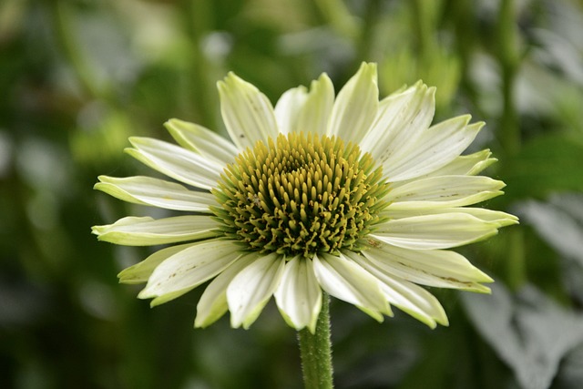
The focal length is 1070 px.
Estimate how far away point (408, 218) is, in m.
0.221
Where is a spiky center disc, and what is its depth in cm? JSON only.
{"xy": [300, 195], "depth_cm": 23.6}
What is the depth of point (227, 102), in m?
0.250
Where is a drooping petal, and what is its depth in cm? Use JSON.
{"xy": [468, 210], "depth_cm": 21.2}
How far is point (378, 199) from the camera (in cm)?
23.2
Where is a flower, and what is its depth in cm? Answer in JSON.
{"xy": [311, 205], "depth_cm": 23.2}
